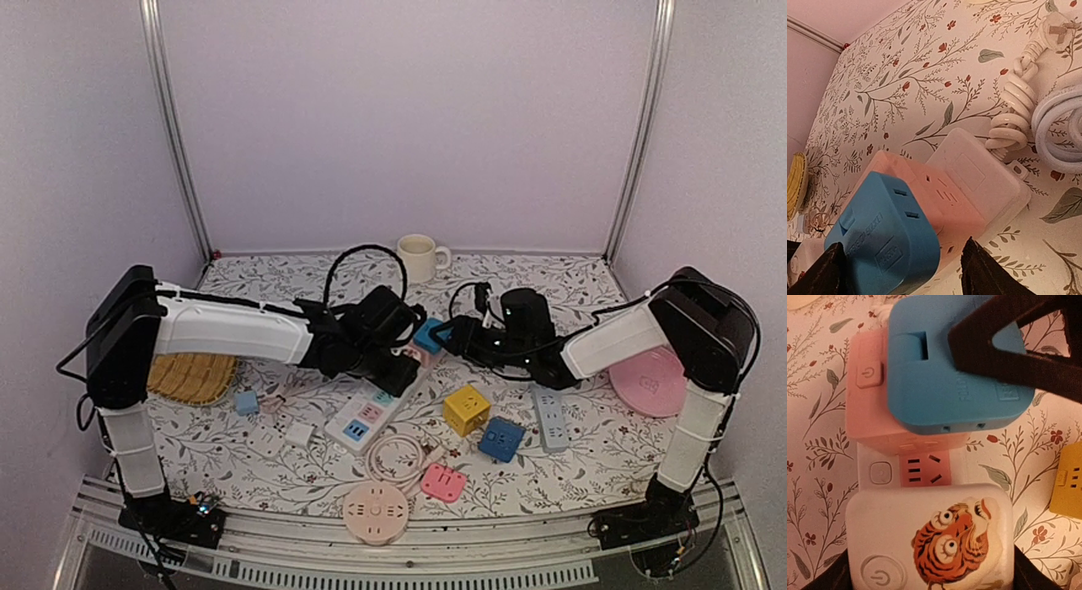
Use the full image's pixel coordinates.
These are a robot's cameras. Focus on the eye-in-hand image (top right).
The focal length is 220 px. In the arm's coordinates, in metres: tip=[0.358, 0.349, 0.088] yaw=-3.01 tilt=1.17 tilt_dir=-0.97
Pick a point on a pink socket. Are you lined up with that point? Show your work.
Pink socket: at (934, 195)
Going straight down, the gripper lands at: (904, 254)
Error right in the image ≈ 0.007 m
Error up in the image ≈ 0.030 m
Image right, in the arm's axes = (cos(yaw), sin(yaw)) = (cos(-3.01), sin(-3.01)) = (-0.991, -0.131)
Image up, in the arm's axes = (-sin(yaw), cos(yaw)) = (0.131, -0.991)
Move = error right × image right + error up × image up = 0.007 × (-0.991, -0.131) + 0.030 × (0.131, -0.991) = (-0.003, -0.031) m
New position = tip + move = (0.358, 0.349) + (-0.003, -0.031) = (0.355, 0.318) m
Distance to move = √((-0.003)² + (-0.031)²) = 0.031 m
Lined up (within 0.02 m)? 0.031 ≥ 0.02, so no
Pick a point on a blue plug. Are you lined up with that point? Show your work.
Blue plug: at (884, 239)
Going straight down, the gripper lands at: (904, 254)
Error right in the image ≈ 0.011 m, after correcting for the viewing angle (in raw pixels, the point is left of the landing spot)
Error up in the image ≈ 0.006 m
Image right, in the arm's axes = (cos(yaw), sin(yaw)) = (cos(-3.01), sin(-3.01)) = (-0.991, -0.131)
Image up, in the arm's axes = (-sin(yaw), cos(yaw)) = (0.131, -0.991)
Move = error right × image right + error up × image up = 0.011 × (-0.991, -0.131) + 0.006 × (0.131, -0.991) = (-0.010, -0.007) m
New position = tip + move = (0.358, 0.349) + (-0.010, -0.007) = (0.348, 0.342) m
Distance to move = √((-0.010)² + (-0.007)²) = 0.012 m
Lined up (within 0.02 m)? 0.012 < 0.02, so yes
